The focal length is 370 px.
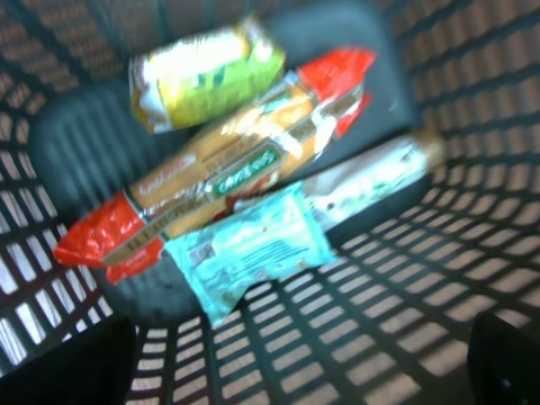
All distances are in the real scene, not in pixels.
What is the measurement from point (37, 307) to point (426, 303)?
0.255 meters

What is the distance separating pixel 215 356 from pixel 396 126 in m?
0.291

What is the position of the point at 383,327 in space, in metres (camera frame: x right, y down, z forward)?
(0.074, 0.082, 0.232)

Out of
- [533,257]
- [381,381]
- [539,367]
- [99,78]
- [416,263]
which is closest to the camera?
[539,367]

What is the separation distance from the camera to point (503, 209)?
292 millimetres

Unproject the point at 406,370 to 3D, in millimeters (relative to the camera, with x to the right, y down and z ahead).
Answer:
(75, 92, 193)

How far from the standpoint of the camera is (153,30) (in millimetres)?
281

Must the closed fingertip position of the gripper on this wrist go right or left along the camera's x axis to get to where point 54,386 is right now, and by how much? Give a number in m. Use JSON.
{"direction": "left", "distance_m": 0.045}

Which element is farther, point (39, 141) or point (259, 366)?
point (39, 141)

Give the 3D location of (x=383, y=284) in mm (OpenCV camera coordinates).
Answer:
(89, 64, 280)

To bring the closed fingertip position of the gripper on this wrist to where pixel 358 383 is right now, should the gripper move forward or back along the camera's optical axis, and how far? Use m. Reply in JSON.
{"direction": "forward", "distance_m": 0.104}

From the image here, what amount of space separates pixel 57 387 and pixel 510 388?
3.40 inches

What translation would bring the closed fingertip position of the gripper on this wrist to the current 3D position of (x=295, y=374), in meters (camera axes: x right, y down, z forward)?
(0.010, 0.072, 0.130)

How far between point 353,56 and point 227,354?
273 mm

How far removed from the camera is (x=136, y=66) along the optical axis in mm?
297

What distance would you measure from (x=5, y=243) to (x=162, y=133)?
0.153 metres

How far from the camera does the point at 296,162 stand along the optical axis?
1.114 ft

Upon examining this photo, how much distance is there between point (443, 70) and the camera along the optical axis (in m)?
0.329

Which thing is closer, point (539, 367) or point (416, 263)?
point (539, 367)

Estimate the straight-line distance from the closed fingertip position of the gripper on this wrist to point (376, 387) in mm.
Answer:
128

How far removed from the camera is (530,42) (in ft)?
0.812

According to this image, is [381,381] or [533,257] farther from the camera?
[533,257]

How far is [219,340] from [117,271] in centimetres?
10.4

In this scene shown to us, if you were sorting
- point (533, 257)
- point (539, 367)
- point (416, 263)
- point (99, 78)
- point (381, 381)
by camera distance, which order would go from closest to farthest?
point (539, 367) < point (381, 381) < point (533, 257) < point (416, 263) < point (99, 78)

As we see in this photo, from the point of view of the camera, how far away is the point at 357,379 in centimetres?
20.2

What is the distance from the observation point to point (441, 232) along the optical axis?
313 millimetres

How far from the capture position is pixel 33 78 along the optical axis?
27.4 centimetres
